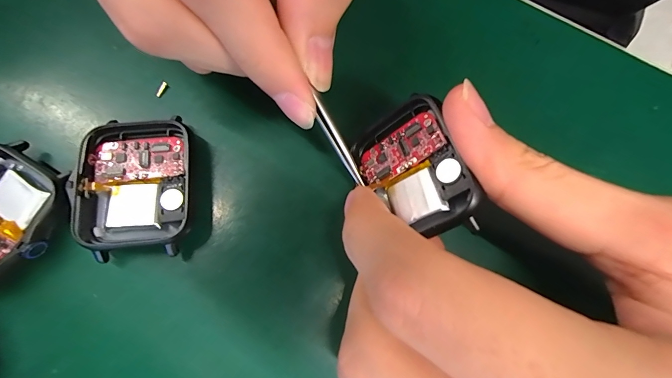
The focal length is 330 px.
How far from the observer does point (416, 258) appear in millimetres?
62

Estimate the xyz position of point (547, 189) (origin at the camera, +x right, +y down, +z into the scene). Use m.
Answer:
(0.052, 0.000, 0.080)

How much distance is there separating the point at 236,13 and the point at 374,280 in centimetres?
7.4

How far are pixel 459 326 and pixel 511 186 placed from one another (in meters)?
0.043

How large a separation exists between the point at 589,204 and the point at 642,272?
1.7 cm

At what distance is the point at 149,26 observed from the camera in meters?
0.085

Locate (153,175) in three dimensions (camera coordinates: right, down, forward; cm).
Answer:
(-6.3, -0.5, 11.4)

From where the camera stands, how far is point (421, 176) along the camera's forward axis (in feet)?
0.339

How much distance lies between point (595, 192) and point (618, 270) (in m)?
0.019

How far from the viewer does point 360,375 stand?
0.234 feet

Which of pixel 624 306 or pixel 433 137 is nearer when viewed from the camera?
pixel 624 306

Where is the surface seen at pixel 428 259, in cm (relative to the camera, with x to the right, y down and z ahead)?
(1.8, 1.3, 6.2)

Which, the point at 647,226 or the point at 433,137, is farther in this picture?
the point at 433,137

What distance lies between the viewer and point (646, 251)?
7.1 centimetres

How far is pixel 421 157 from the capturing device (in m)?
0.104

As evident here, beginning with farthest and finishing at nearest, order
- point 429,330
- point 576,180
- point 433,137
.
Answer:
1. point 433,137
2. point 576,180
3. point 429,330

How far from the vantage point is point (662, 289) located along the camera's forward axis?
0.225 feet

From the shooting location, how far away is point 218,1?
8.2cm

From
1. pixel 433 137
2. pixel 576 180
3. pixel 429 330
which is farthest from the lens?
pixel 433 137

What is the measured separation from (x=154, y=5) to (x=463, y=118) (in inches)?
3.34

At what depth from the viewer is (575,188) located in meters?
0.079

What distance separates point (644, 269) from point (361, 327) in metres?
0.063

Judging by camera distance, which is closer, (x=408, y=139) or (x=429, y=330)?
(x=429, y=330)
